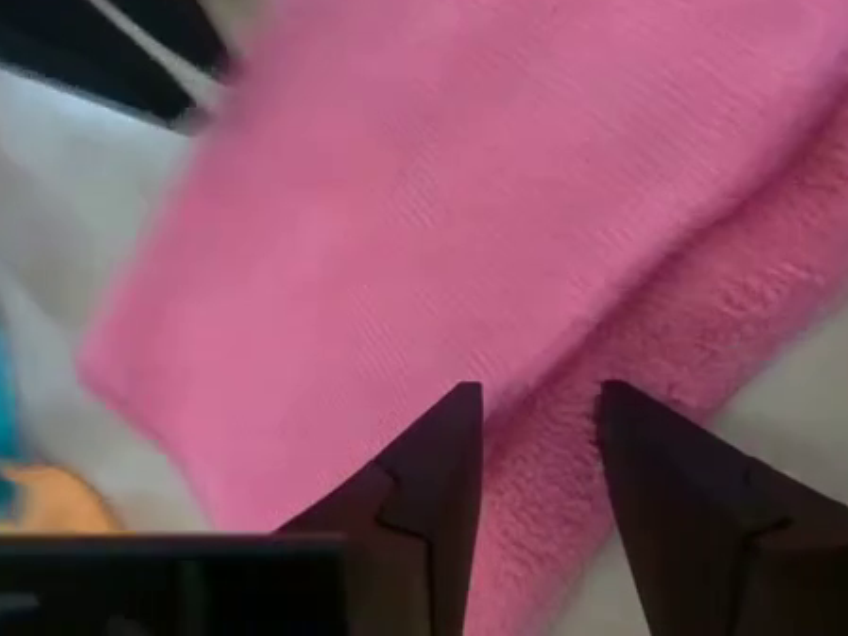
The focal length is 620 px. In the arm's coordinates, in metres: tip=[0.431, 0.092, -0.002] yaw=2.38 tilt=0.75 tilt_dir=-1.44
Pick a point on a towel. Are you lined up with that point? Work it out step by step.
Towel: at (559, 165)
Going straight down, the gripper lands at: (571, 402)
Error right in the picture ~ -0.002 m
Error up in the picture ~ 0.046 m
Picture right, in the arm's axes = (cos(yaw), sin(yaw)) = (cos(2.38), sin(2.38)) = (-0.724, 0.690)
Picture up, in the arm's axes = (-sin(yaw), cos(yaw)) = (-0.690, -0.724)
Move = error right * picture right + error up * picture up = -0.002 * (-0.724, 0.690) + 0.046 * (-0.690, -0.724) = (-0.030, -0.035) m
New position = tip + move = (0.431, 0.092) + (-0.030, -0.035) = (0.401, 0.057) m
Length of the move = sqrt((-0.030)**2 + (-0.035)**2) = 0.046 m
Lined up (within 0.02 m)? 0.046 >= 0.02, so no
